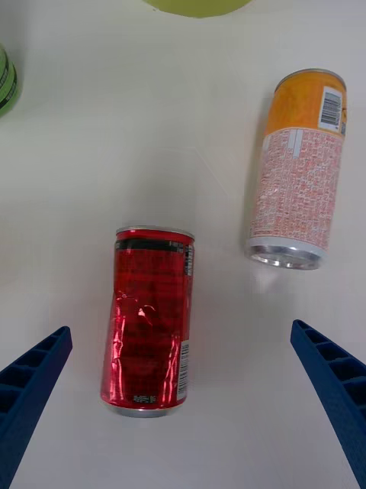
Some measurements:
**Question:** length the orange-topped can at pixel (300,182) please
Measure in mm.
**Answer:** 140 millimeters

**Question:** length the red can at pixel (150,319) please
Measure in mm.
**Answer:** 102 millimeters

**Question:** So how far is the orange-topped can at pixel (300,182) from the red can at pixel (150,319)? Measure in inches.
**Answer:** 5.0 inches

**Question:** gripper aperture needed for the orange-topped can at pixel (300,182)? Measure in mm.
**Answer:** 53 millimeters

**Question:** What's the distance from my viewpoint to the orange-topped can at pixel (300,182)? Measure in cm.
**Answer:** 19.2 centimeters

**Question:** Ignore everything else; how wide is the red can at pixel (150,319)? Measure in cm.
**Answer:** 4.6 centimeters

